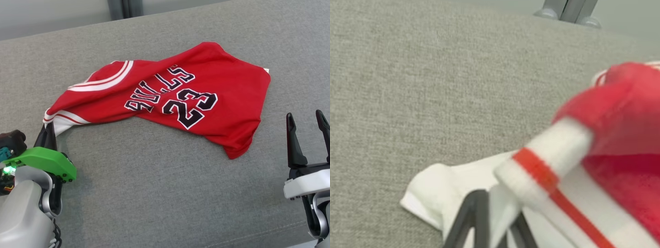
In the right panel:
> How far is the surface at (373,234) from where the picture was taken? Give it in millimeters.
133 millimeters.
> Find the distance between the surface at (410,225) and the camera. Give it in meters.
0.139 meters.
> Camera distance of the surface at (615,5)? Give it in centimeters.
61.5 centimeters.
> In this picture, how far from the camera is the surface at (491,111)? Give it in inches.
7.8 inches.
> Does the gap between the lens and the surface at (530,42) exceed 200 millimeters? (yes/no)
Yes.
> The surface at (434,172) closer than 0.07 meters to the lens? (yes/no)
No.
